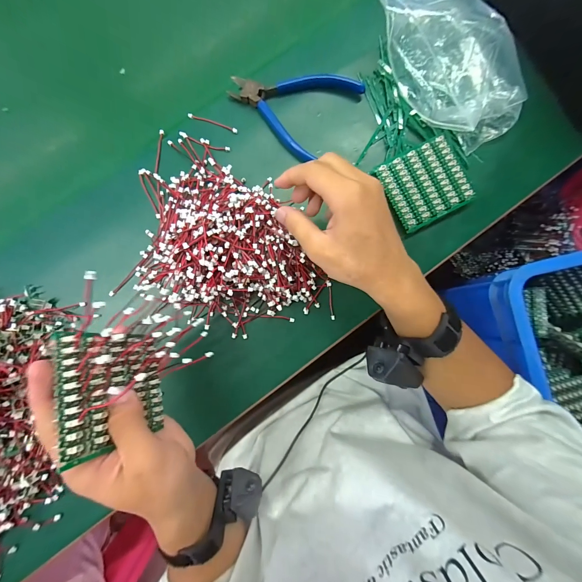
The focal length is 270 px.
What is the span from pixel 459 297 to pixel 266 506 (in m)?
0.432

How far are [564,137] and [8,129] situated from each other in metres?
0.911

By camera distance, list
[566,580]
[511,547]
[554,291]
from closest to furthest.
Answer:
[566,580] < [511,547] < [554,291]

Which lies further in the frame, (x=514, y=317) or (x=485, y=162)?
(x=514, y=317)

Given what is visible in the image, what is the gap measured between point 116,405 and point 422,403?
437 mm

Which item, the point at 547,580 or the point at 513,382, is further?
the point at 513,382

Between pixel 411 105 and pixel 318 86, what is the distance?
0.108m

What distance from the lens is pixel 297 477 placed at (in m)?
0.347

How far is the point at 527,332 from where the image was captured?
34.6 centimetres

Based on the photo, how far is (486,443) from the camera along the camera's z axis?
9.67 inches

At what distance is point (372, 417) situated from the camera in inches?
14.40

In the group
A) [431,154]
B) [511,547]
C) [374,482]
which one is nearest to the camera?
[511,547]

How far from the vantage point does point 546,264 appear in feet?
1.136

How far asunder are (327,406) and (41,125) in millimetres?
766

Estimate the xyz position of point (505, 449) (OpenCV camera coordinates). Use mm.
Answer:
(179, 132, 227)

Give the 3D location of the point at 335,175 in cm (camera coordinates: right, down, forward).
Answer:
(3.2, -8.3, 19.6)

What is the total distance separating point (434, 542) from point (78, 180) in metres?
0.899

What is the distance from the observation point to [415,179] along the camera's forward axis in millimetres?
302

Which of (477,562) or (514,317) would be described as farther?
(514,317)

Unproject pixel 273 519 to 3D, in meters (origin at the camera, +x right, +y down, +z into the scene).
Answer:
(-0.021, 0.275, 0.327)

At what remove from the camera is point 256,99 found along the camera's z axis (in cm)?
29.9

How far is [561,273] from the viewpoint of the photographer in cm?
48.8

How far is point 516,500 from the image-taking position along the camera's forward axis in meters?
0.204
